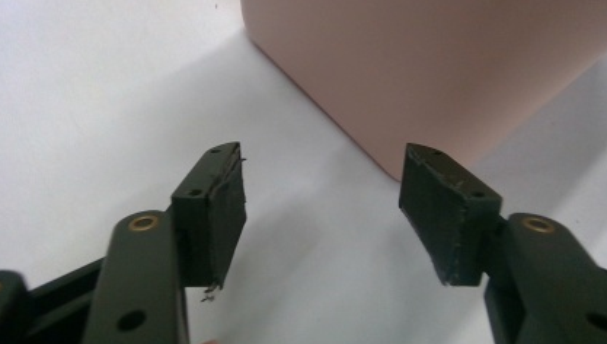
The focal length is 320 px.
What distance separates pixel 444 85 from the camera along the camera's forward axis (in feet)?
0.27

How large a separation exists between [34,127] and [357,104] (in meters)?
0.15

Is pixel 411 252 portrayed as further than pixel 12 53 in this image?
No

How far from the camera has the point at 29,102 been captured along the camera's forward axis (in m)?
0.15

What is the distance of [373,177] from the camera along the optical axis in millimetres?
151

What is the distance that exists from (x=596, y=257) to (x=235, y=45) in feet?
0.69

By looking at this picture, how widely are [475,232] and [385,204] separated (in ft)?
0.22

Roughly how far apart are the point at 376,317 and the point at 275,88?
12.1 centimetres

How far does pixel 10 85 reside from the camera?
0.511 feet

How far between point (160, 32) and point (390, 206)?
0.528ft

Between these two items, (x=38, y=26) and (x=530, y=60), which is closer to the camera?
(x=530, y=60)

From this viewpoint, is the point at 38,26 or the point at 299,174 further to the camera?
the point at 38,26

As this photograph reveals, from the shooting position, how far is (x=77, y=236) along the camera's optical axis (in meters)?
0.12

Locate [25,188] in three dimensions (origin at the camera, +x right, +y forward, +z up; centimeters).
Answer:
(-11.7, 13.2, -0.7)

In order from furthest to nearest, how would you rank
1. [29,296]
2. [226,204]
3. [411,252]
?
[411,252] → [226,204] → [29,296]

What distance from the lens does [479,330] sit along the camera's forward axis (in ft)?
0.41

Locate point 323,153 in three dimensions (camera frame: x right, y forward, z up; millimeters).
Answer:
(10, 155, 9)

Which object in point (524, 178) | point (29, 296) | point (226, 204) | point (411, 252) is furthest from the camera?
point (524, 178)

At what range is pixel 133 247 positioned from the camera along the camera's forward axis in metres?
0.07

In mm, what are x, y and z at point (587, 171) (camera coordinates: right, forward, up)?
(150, 166, 0)

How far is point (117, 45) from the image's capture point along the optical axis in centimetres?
17.4

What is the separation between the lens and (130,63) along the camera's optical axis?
0.556ft

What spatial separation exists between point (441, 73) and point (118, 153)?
13.6 cm
